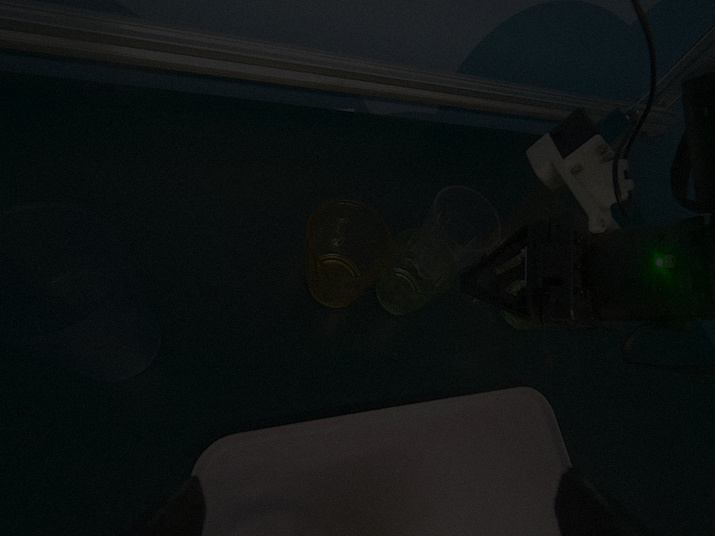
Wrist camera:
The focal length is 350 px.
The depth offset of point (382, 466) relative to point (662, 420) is -10.6 cm.
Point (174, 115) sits 44.9 cm from the camera.
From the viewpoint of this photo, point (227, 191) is 41.8 cm away.
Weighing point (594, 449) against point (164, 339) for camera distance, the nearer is point (164, 339).
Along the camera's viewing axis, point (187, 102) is 46.3 cm out.
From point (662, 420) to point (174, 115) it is 72.4 cm.
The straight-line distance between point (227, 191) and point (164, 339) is 16.9 cm.
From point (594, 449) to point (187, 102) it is 63.5 cm.
